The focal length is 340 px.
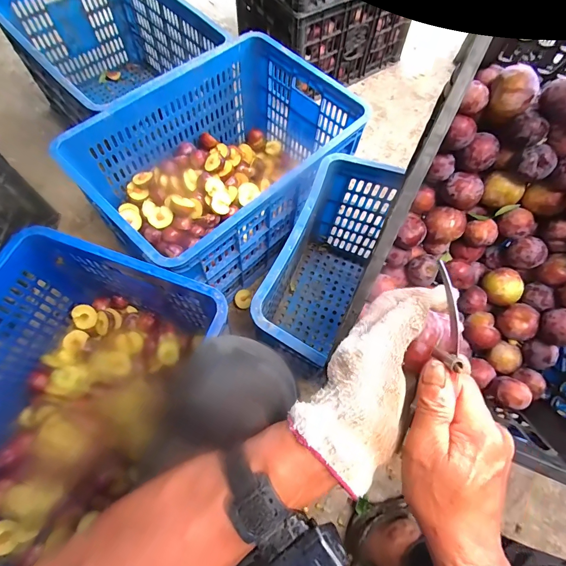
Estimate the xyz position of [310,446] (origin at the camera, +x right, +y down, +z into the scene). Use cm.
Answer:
(1.9, 11.5, 24.2)

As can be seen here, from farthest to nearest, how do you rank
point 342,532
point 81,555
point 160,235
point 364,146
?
point 364,146, point 160,235, point 342,532, point 81,555

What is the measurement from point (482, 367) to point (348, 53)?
1.06 meters

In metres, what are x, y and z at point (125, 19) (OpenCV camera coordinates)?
(-0.517, -0.866, 1.131)

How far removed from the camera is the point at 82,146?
0.67m

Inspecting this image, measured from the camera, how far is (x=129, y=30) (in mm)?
1159

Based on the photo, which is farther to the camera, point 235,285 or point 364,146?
point 364,146

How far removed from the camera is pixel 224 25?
56.36 inches

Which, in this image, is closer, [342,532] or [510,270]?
[510,270]

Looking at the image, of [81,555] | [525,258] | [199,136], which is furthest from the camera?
[199,136]

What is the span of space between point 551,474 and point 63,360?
33.07 inches

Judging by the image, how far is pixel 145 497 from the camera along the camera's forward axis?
25.0 centimetres

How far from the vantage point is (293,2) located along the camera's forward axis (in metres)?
0.90

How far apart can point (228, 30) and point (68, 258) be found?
1.30 metres

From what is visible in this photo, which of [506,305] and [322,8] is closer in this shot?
[506,305]

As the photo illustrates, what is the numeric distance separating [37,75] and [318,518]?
142.3cm

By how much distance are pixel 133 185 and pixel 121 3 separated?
735 mm

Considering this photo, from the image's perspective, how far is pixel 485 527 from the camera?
0.22 m

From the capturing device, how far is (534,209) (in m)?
0.53

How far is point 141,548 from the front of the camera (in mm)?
229

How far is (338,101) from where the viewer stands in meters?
0.76

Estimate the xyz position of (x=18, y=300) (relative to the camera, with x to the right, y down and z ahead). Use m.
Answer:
(-0.450, 0.030, 0.585)

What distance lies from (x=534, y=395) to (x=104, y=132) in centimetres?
91.4
